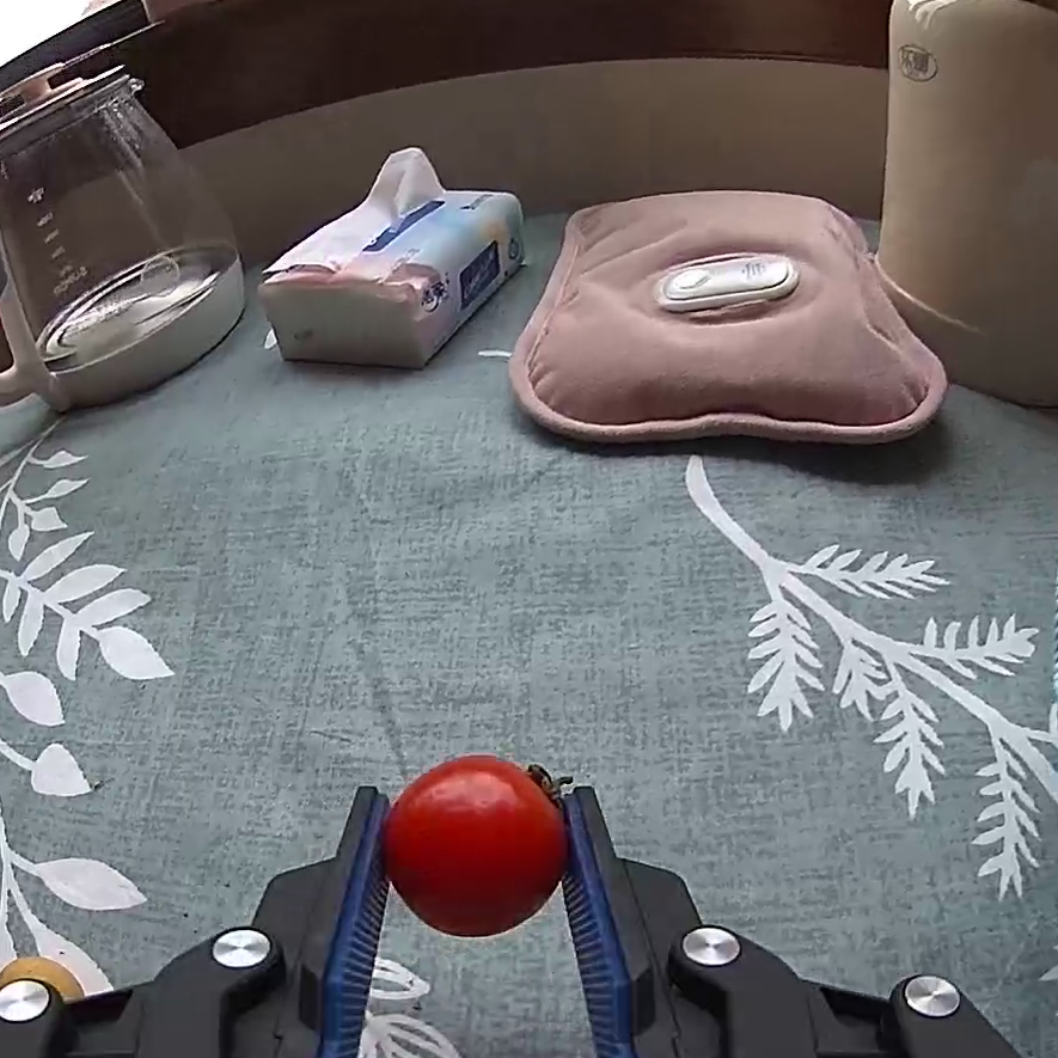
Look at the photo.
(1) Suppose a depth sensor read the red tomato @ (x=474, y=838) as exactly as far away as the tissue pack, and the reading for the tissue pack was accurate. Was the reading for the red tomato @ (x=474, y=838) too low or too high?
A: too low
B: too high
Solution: B
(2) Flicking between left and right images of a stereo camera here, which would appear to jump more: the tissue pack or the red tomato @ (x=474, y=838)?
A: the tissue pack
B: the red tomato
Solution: B
